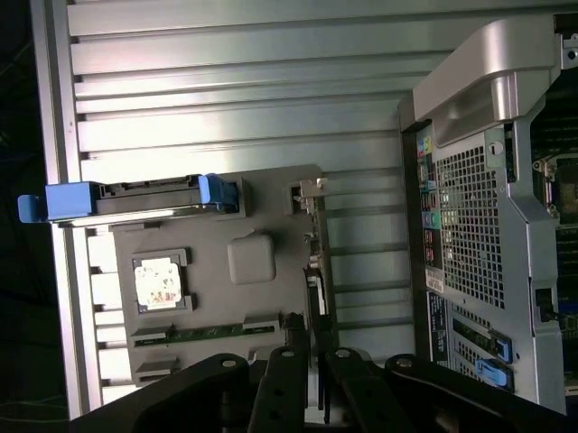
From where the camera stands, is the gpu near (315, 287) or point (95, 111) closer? gpu near (315, 287)
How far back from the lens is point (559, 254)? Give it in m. 0.36
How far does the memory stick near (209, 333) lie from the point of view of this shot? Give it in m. 0.35
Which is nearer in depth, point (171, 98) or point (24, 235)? point (171, 98)
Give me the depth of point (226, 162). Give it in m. 0.37
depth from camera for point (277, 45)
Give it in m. 0.37
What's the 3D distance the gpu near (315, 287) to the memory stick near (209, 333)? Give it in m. 0.13
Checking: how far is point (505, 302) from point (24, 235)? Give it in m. 1.46
